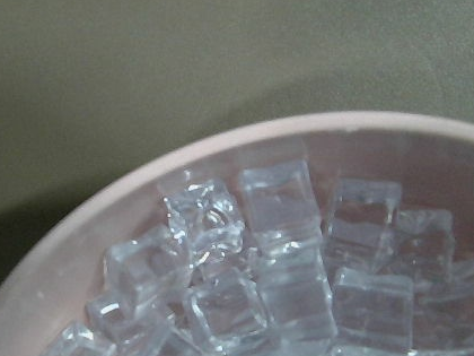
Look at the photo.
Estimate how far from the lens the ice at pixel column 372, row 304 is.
16.6 centimeters
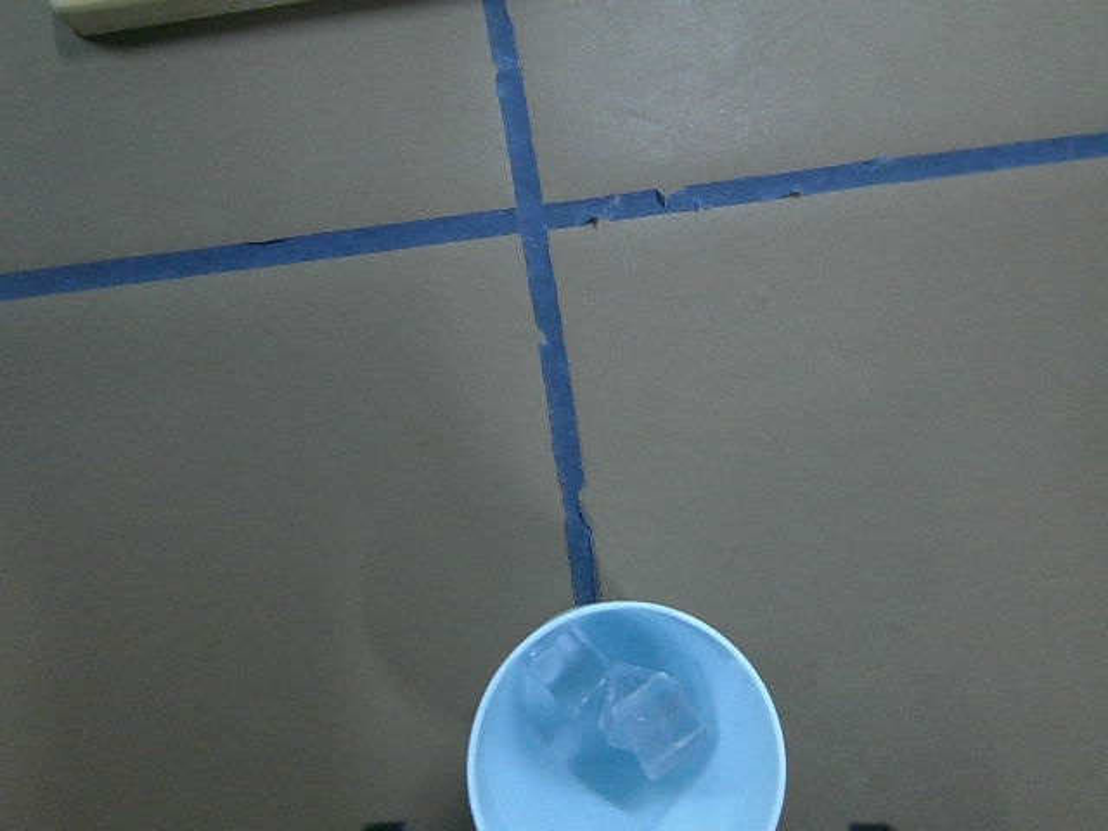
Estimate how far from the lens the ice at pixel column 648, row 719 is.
26.7 centimeters
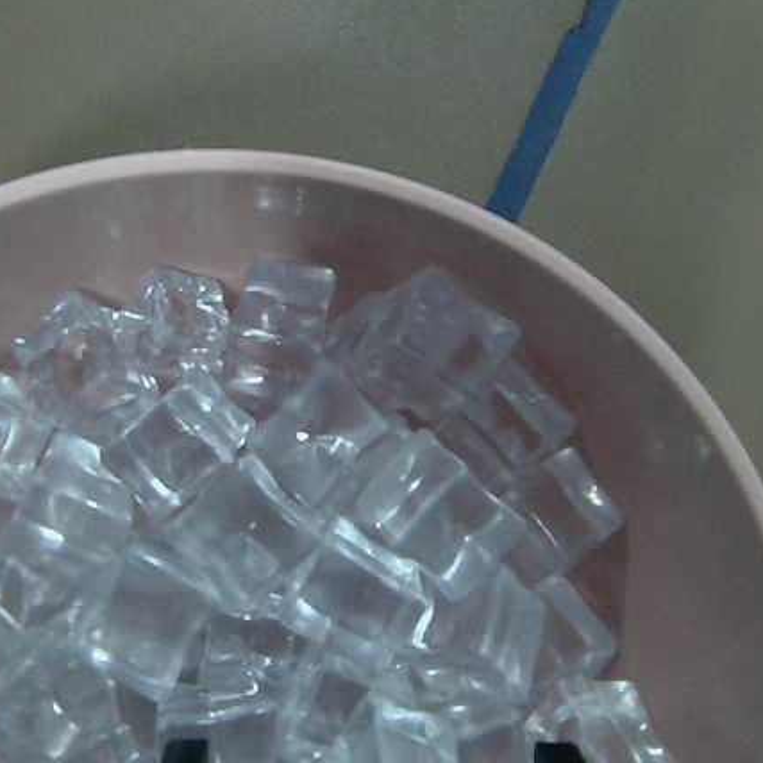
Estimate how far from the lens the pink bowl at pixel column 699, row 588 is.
15.6 centimeters
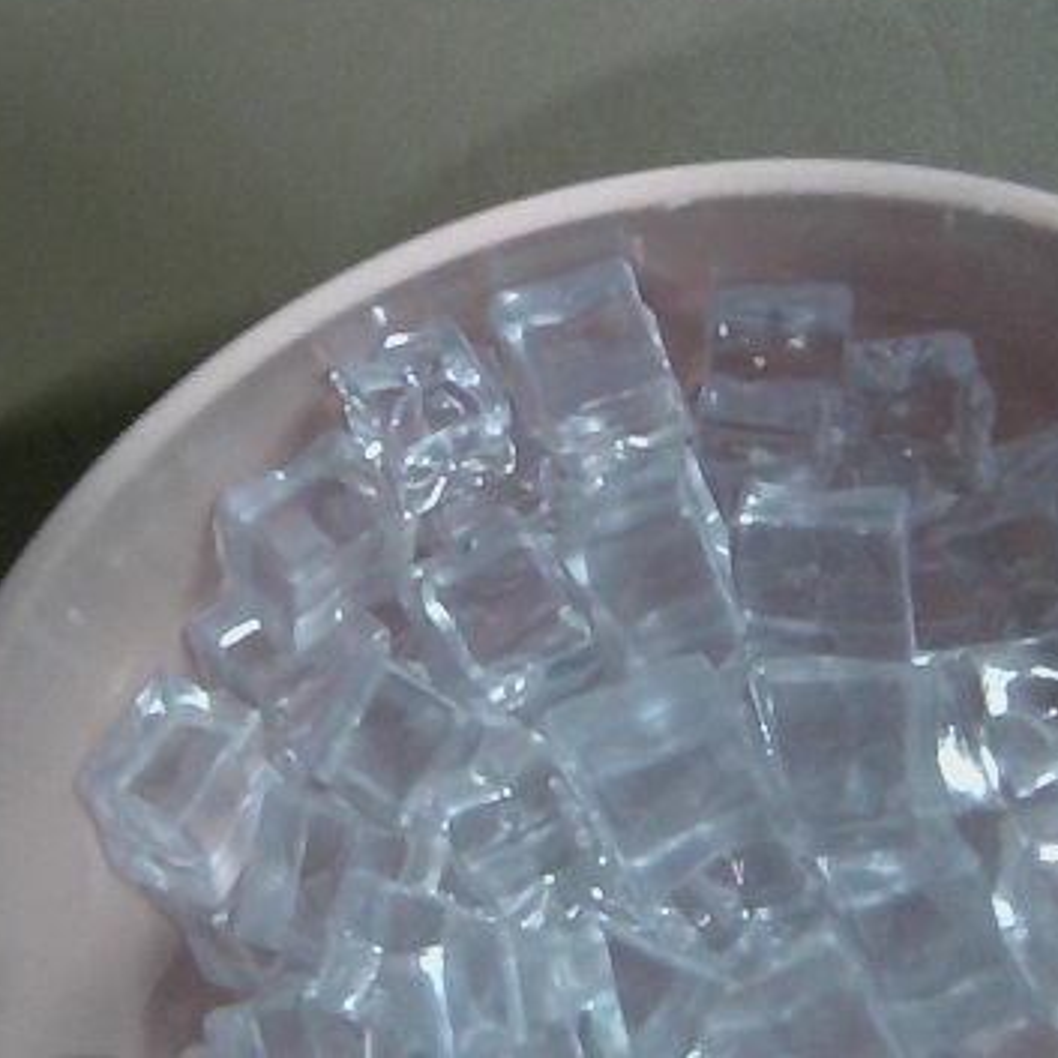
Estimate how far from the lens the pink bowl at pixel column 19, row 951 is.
18.4 centimeters
